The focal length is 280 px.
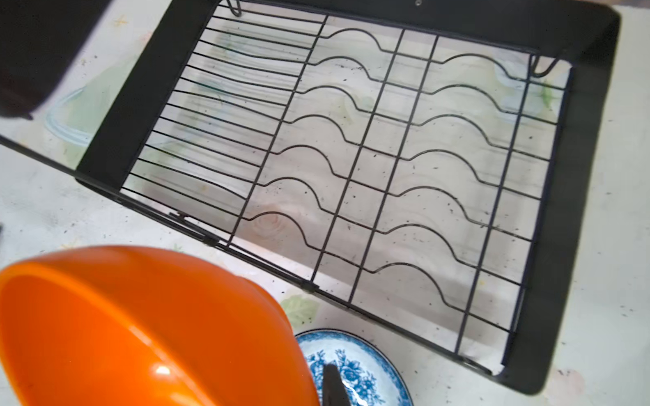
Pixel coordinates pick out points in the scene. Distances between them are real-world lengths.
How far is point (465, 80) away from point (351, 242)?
184mm

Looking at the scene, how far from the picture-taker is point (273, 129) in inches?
12.20

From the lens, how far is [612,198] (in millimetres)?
261

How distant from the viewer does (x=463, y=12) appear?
27.9cm

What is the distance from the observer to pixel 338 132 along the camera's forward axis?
290 mm

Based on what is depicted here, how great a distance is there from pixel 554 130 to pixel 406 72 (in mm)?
140

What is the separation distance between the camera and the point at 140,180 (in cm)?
31.7

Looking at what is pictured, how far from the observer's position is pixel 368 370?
0.214 m

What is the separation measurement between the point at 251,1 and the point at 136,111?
0.186m

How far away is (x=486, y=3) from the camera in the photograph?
10.48 inches

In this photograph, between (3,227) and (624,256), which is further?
(3,227)

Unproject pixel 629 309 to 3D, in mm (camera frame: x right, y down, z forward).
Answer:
(247, 81, 234)

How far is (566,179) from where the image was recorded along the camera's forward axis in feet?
0.729

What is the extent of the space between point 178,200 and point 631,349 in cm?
43.3

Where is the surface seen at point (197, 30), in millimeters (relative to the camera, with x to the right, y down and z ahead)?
(-159, -197, 346)

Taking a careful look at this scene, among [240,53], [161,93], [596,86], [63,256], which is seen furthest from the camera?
[240,53]

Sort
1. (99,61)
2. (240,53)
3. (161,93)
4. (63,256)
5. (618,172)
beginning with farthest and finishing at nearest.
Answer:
(99,61) > (240,53) > (161,93) > (618,172) > (63,256)

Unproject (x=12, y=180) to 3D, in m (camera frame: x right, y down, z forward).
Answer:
(-0.425, -0.029, 0.353)

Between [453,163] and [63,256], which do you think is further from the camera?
[453,163]

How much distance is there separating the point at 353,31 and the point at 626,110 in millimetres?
272

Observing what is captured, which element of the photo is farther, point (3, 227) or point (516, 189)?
point (3, 227)

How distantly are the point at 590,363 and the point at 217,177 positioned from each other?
375mm

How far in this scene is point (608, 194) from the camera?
262mm
